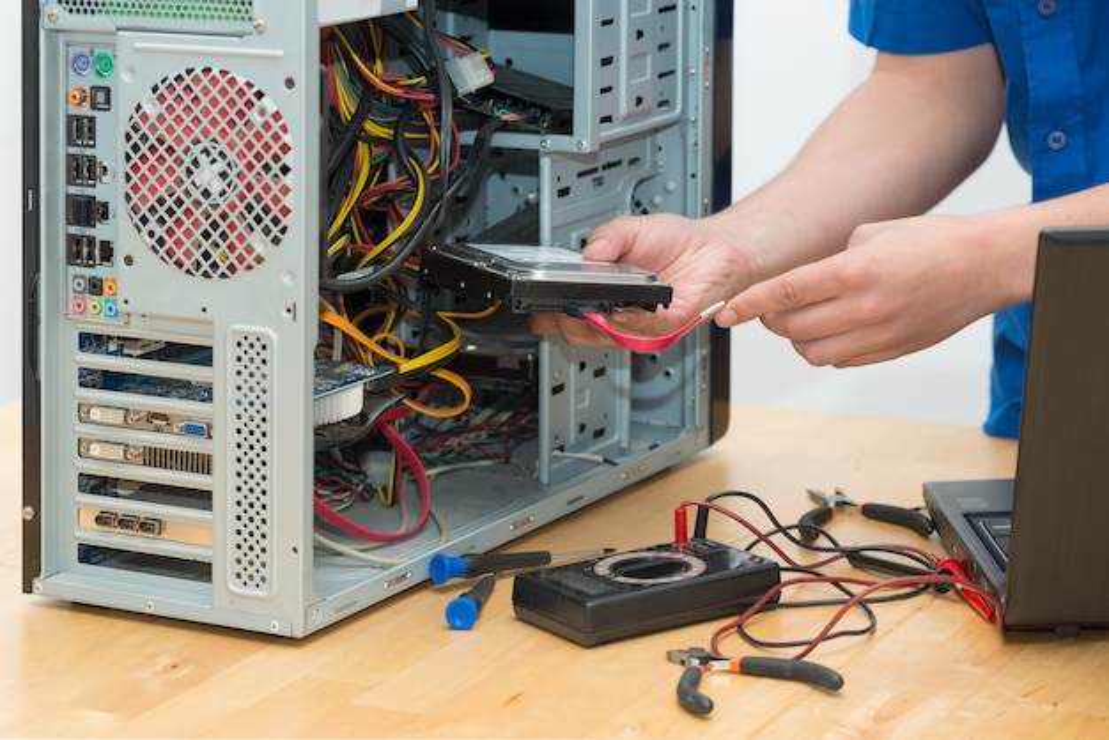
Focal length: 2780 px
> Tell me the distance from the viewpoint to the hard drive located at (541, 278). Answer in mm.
About 1563 mm
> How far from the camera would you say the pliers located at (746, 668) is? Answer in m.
About 1.453 m
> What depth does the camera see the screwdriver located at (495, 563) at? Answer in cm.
About 160.1 cm
